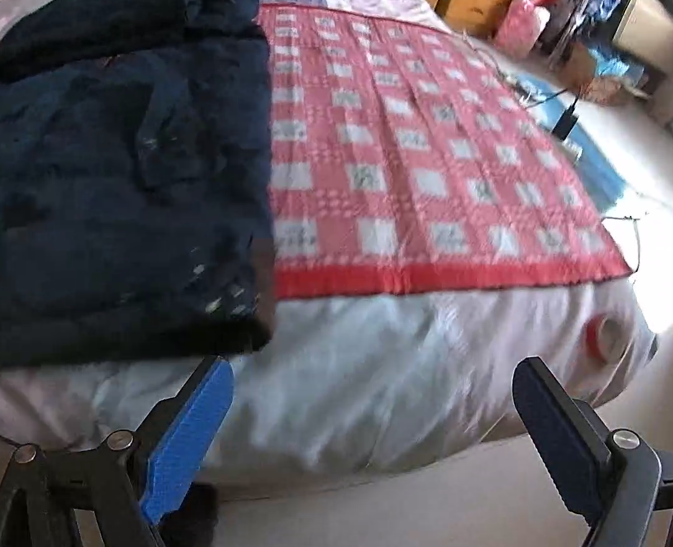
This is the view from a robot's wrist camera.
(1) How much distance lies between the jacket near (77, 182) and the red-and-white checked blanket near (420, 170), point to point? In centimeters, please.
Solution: 38.6
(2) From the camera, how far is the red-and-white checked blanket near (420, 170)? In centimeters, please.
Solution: 43.8
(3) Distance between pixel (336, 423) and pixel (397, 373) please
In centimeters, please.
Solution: 6.7
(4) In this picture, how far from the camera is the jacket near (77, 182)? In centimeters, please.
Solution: 30.7
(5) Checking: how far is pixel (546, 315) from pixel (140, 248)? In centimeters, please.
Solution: 40.1
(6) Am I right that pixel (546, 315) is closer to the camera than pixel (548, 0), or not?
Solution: Yes.
